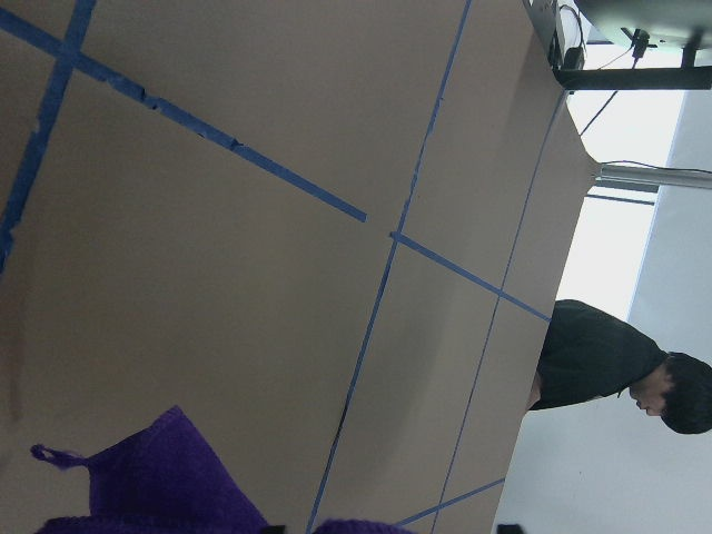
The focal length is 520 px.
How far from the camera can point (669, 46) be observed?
97.2 cm

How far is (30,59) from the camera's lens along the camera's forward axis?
274 mm

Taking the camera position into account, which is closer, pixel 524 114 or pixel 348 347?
pixel 348 347

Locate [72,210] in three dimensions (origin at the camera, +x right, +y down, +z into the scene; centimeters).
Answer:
(-16.9, -3.5, 30.8)

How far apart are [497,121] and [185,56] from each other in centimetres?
54.8

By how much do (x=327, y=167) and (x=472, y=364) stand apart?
21.50 inches

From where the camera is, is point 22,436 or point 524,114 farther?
point 524,114

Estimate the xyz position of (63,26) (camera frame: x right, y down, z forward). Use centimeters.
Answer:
(-16.1, -13.4, 28.3)

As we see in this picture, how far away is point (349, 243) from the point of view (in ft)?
1.77

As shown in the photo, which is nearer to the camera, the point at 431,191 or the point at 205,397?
the point at 205,397

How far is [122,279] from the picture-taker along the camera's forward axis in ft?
1.13

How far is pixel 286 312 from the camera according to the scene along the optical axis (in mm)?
483

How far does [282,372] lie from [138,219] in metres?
0.21

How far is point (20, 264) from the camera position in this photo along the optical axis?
29.1 cm

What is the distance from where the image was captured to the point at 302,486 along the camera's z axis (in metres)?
0.56

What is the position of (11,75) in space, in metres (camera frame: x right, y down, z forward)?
(-0.180, -0.102, 0.269)

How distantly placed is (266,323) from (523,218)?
2.137 ft

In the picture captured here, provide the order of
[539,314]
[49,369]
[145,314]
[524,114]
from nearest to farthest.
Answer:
[49,369] → [145,314] → [524,114] → [539,314]

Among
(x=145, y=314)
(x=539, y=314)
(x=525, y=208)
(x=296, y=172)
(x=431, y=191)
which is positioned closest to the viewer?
(x=145, y=314)

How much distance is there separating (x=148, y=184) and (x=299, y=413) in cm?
28.9

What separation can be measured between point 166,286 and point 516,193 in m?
0.69

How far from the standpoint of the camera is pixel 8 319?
292 millimetres

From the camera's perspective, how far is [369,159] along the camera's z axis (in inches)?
21.18
